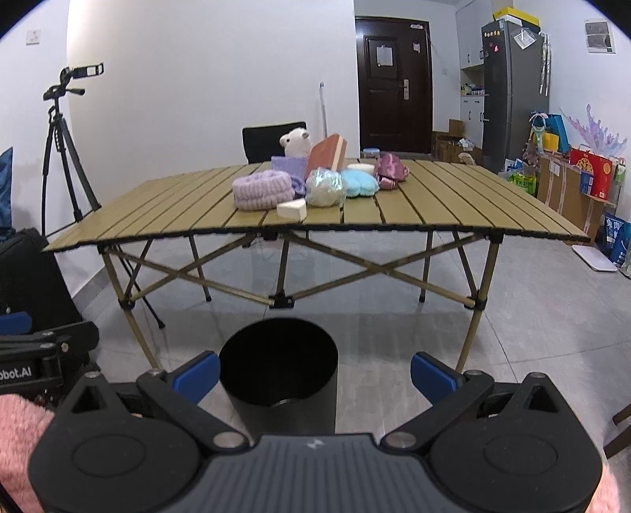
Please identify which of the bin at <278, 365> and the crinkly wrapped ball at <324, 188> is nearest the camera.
the crinkly wrapped ball
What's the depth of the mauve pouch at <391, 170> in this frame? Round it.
approximately 52 centimeters
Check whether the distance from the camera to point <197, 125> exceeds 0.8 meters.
yes
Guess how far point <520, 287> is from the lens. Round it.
approximately 106 centimeters
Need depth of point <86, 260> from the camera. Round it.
approximately 113 centimeters
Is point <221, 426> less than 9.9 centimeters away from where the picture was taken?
yes
